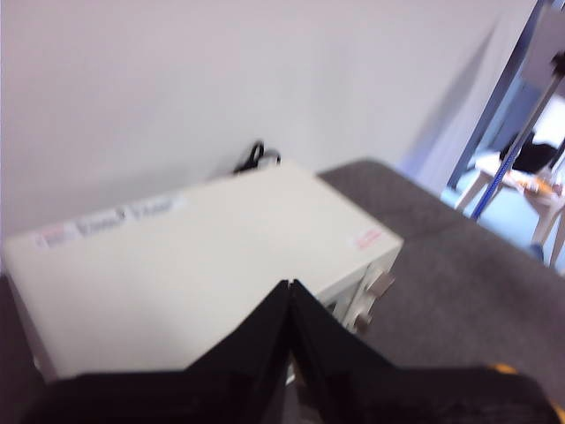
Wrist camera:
**Question:** Estimate how far from the lens pixel (72,112) is. Report lengths in centimeters.
**Answer:** 52.0 cm

**Question:** Estimate how far from the lens pixel (101,14) is. Report lengths in centimeters.
**Answer:** 47.9 cm

**Question:** Estimate how far from the lens pixel (282,13) is. Report lengths in centimeters.
**Answer:** 65.3 cm

**Question:** Estimate how far from the lens pixel (162,112) is. Report lengths in centimeters.
**Answer:** 60.7 cm

**Question:** Estimate how far from the lens pixel (271,175) is. Report lengths in centimeters.
**Answer:** 54.6 cm

**Question:** Estimate how far from the lens pixel (244,42) is. Report lengths in centimeters.
**Answer:** 63.6 cm

**Question:** Depth of pixel (343,209) from the viewer? Report lengths in centimeters.
**Answer:** 51.1 cm

